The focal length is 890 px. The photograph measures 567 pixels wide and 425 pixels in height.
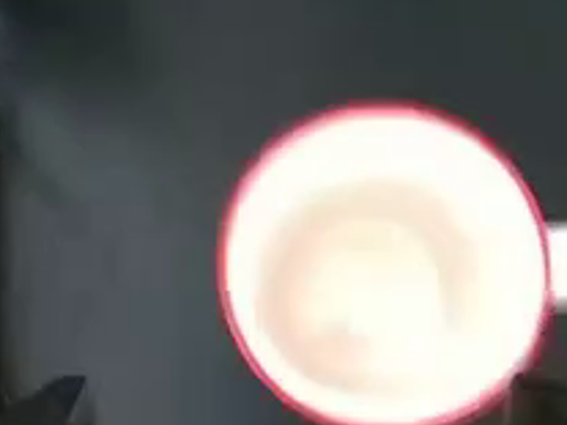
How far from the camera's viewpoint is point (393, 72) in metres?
0.354

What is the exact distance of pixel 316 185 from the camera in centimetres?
23.8

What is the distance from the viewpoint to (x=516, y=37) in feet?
1.164

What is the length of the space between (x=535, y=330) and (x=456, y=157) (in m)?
0.049

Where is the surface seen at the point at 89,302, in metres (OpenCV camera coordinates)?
(-0.076, 0.035, 0.340)

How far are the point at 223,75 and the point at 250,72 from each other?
11 millimetres

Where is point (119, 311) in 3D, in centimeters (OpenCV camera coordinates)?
(-6.4, 3.8, 33.9)

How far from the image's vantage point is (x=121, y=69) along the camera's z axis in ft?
1.173

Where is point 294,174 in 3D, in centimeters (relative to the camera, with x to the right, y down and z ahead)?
(0.2, -1.0, 23.8)

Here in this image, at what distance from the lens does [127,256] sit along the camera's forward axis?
343 millimetres

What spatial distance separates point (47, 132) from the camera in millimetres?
354

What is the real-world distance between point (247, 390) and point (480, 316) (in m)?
0.127

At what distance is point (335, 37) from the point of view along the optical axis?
35.7 cm

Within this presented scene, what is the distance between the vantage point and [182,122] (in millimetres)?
353

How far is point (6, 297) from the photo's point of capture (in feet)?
1.121

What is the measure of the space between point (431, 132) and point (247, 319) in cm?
6.9

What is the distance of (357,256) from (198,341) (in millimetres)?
120
